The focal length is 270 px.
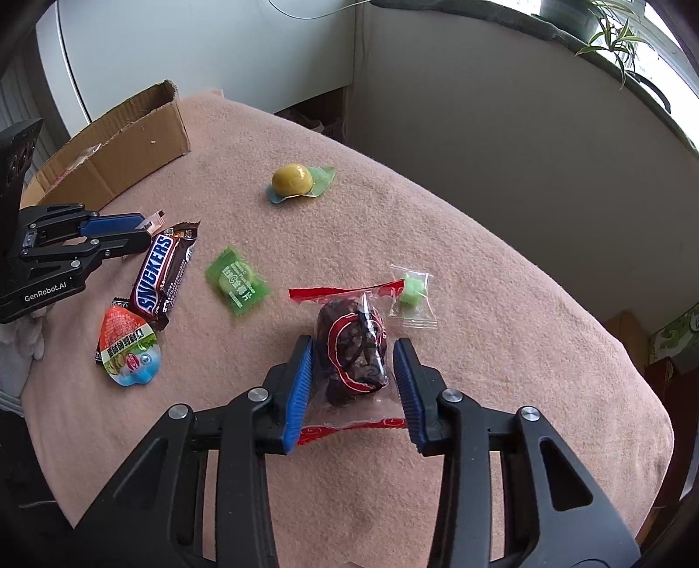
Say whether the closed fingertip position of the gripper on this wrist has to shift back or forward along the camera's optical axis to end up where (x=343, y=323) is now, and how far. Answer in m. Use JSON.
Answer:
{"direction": "back", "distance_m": 0.022}

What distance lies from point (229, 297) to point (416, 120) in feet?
2.06

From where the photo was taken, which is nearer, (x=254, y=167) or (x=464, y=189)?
(x=254, y=167)

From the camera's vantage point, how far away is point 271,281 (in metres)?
0.15

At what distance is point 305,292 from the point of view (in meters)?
0.13

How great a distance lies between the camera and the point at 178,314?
0.452 feet

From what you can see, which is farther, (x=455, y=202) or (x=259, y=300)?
(x=455, y=202)

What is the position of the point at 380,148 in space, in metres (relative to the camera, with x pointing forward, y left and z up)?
(0.722, -0.084, 0.372)

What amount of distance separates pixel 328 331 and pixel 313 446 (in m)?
0.06

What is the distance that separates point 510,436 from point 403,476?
6.6cm

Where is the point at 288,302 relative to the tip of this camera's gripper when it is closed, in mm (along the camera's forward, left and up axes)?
(16, 35, 22)

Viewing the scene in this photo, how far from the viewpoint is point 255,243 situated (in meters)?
0.16

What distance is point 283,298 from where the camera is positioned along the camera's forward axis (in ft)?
0.48

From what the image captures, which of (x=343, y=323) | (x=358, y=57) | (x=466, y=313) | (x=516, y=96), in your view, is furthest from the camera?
(x=358, y=57)

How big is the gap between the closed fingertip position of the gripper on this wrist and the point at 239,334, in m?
0.06

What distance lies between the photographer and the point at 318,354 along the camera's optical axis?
10.8 cm

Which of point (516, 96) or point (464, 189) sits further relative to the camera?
point (464, 189)

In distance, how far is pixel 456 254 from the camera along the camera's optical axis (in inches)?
6.45

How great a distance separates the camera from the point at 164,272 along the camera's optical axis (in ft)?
0.44

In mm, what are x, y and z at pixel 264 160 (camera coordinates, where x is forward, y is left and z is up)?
(208, 75, 100)

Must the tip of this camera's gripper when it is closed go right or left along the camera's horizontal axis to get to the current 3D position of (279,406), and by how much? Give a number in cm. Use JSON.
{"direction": "left", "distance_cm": 2.3}

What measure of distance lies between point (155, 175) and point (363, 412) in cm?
28.0

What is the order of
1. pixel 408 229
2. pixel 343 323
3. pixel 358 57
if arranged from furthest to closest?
pixel 358 57
pixel 408 229
pixel 343 323

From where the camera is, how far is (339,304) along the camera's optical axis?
0.12 m

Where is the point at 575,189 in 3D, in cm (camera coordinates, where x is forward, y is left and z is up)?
(39.2, -46.5, 17.9)

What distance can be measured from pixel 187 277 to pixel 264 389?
0.368ft

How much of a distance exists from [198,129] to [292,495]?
35.5 cm
